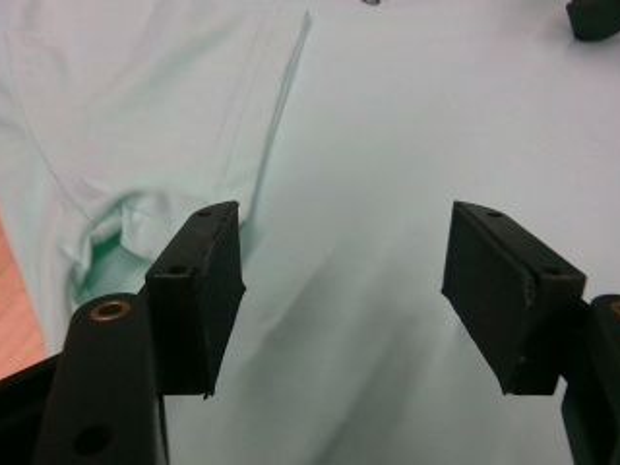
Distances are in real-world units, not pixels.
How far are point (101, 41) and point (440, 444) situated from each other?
19.6 centimetres

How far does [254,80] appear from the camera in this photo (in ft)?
0.55

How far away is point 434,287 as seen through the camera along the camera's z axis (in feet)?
0.42

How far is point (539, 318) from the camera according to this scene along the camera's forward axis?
72 mm

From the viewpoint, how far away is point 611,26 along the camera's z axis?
16.5cm

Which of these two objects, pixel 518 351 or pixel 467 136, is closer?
pixel 518 351

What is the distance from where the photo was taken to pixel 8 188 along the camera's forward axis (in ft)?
0.48

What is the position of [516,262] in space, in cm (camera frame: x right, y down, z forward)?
(3.8, 0.6, 7.8)

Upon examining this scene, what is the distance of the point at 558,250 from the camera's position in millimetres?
135

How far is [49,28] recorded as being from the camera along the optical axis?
0.596 ft

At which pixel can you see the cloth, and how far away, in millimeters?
(341, 241), 137 millimeters

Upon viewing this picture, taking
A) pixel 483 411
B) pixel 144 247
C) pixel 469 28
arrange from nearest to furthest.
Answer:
pixel 483 411, pixel 144 247, pixel 469 28

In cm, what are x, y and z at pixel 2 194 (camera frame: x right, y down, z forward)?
(-10.7, -1.3, 14.6)

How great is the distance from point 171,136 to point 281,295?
0.07 meters

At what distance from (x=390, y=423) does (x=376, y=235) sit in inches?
2.22

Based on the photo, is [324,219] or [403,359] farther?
[324,219]

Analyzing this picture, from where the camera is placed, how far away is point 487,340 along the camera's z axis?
0.279ft
